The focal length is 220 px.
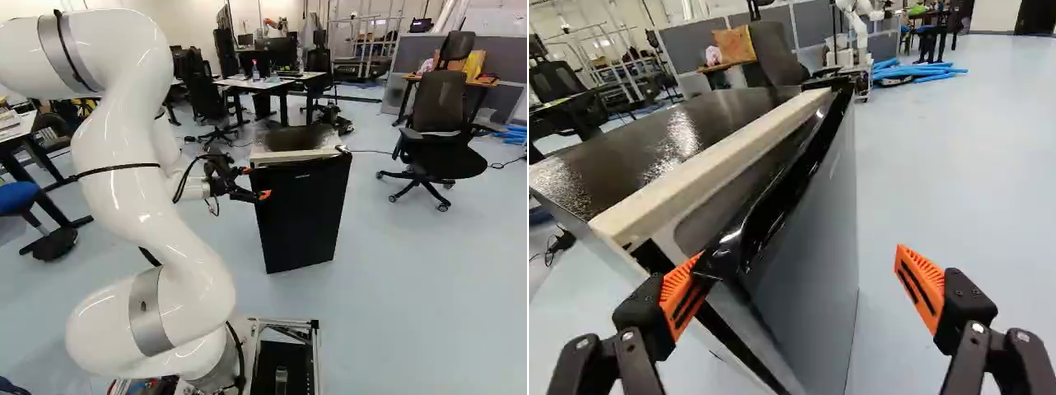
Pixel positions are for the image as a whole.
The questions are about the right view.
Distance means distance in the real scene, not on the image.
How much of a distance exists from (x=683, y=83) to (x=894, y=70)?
305.8cm

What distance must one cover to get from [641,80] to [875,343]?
620.4 centimetres

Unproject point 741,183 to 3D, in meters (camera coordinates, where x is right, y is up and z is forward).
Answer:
(-0.063, 0.017, 0.277)

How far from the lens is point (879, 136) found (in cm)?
205.4

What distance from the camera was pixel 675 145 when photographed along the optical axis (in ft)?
1.005

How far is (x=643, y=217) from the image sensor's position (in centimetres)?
19.2

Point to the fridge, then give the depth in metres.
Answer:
[635,148], 0.323 metres

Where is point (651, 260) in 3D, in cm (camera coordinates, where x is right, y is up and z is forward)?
(-12.7, -5.7, 20.6)

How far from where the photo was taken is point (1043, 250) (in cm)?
85.8

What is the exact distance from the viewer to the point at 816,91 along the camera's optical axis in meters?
0.429

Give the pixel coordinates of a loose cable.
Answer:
(546,250)

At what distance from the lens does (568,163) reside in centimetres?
33.0

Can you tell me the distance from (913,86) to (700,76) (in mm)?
2971

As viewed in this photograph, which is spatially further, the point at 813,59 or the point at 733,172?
the point at 813,59

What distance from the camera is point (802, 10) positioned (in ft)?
10.185

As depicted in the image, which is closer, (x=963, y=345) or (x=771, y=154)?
(x=963, y=345)

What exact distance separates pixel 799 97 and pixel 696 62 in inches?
123.96

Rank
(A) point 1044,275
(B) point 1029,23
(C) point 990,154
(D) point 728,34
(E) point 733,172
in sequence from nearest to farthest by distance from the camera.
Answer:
(E) point 733,172 < (A) point 1044,275 < (C) point 990,154 < (D) point 728,34 < (B) point 1029,23

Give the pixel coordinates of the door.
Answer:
[815, 250]

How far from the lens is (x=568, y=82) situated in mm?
1995
